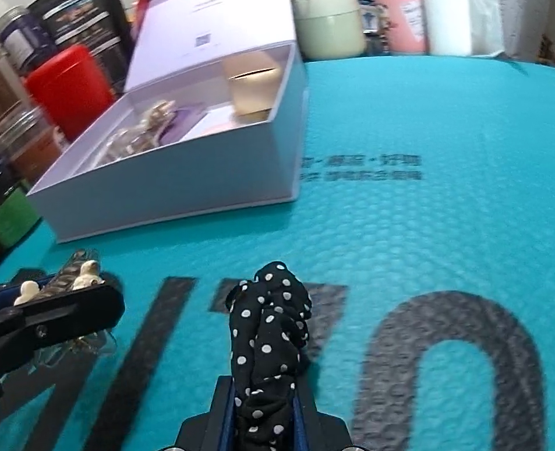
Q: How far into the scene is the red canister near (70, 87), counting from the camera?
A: approximately 14.7 inches
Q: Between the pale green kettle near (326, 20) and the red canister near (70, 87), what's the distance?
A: approximately 13.2 inches
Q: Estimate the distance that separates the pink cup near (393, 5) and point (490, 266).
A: approximately 15.6 inches
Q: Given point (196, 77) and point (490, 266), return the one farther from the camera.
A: point (196, 77)
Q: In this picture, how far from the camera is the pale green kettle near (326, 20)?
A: approximately 16.7 inches
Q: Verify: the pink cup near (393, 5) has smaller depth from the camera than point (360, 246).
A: no
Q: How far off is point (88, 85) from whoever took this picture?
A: approximately 15.4 inches
